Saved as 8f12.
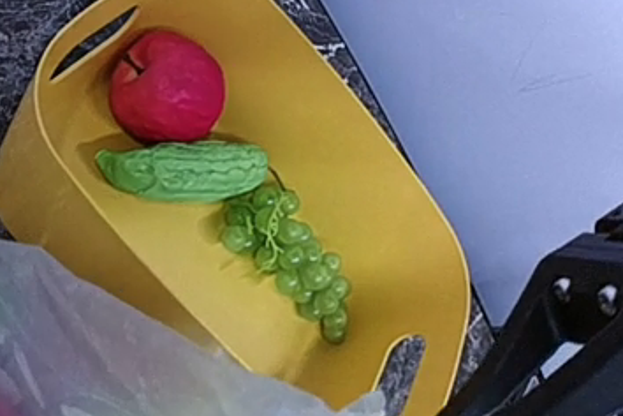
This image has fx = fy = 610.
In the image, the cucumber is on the left.
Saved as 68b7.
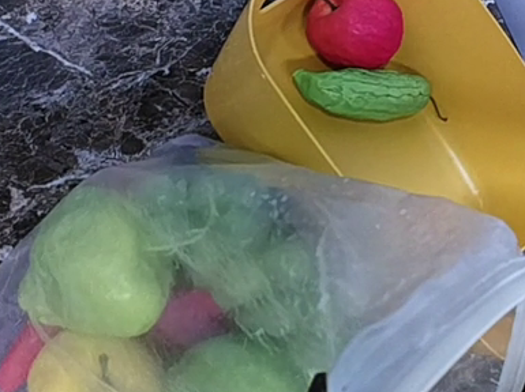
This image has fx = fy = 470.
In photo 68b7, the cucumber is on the right.
